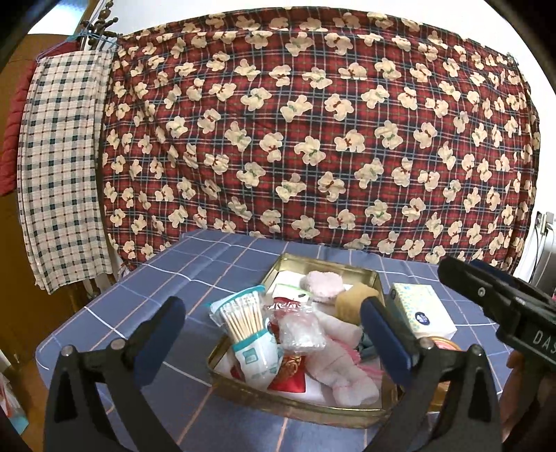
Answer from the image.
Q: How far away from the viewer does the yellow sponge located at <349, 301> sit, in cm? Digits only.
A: 27.1
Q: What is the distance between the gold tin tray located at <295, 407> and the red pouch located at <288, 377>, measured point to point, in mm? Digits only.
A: 43
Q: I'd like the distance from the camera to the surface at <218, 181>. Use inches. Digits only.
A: 22.2
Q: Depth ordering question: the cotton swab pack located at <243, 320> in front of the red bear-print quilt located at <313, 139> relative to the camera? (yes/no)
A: yes
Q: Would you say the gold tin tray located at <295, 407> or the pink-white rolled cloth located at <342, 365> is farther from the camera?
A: pink-white rolled cloth
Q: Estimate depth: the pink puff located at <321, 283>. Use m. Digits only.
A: 0.348
